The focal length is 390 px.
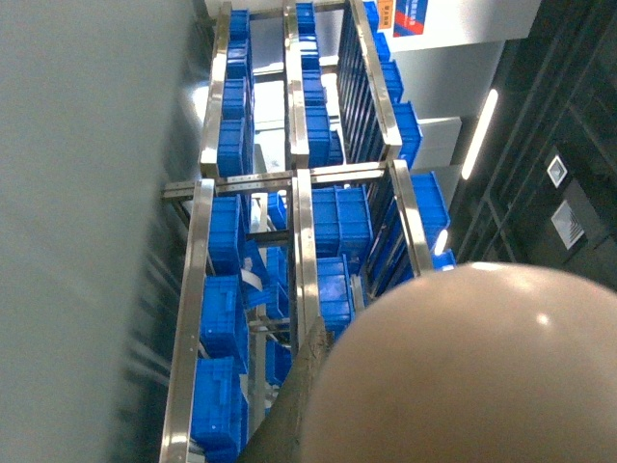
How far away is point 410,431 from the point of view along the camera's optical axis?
0.200 feet

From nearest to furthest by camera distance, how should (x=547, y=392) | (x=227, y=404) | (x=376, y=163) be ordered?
(x=547, y=392) → (x=227, y=404) → (x=376, y=163)

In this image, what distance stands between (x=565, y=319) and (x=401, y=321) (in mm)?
27

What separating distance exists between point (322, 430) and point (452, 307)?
3.3cm

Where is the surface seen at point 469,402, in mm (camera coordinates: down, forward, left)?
(26, 61, -24)

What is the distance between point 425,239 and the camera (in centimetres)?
186.4

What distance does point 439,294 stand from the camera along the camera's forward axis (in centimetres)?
7.4

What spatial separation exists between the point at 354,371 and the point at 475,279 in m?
0.029

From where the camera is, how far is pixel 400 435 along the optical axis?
61mm

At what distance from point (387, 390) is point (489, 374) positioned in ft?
0.055

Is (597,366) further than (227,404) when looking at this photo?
No

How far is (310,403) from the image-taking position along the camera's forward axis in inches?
3.07

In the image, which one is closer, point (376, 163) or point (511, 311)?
point (511, 311)

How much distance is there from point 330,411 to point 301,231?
6.353 feet

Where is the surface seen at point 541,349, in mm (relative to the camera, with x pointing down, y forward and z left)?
(18, 62, -36)

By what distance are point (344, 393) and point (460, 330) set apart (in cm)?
2.4

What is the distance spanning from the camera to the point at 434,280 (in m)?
0.078

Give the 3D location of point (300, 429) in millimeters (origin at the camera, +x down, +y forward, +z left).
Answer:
(38, 76, 3)

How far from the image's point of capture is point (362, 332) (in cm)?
7.7

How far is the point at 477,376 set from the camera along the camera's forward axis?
0.062 meters

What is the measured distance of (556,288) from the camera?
0.070 meters

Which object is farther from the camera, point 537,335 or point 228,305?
point 228,305

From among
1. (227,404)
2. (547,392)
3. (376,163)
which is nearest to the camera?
(547,392)
